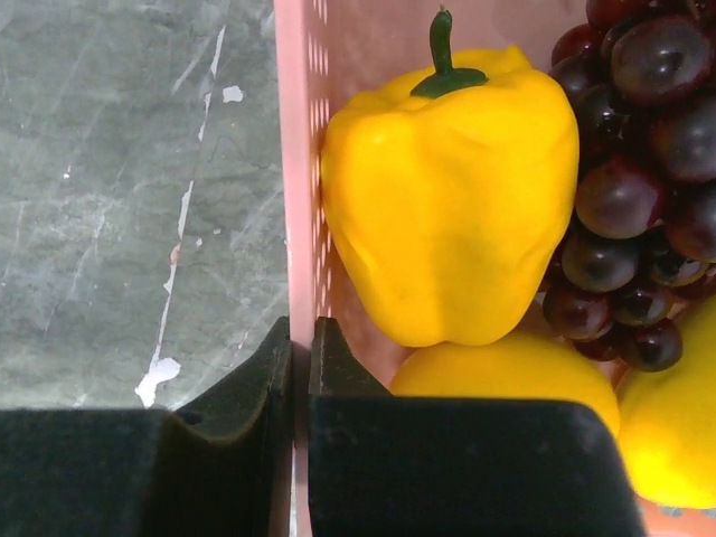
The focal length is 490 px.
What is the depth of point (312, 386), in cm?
9.3
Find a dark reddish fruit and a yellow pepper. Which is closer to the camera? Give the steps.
Dark reddish fruit: at (575, 308), depth ≈ 15.6 cm
Yellow pepper: at (450, 156), depth ≈ 12.1 cm
Depths: 12.1 < 15.6
Answer: yellow pepper
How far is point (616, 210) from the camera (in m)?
0.132
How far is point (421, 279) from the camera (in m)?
0.139
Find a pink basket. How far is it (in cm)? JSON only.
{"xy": [350, 44], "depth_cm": 17.0}
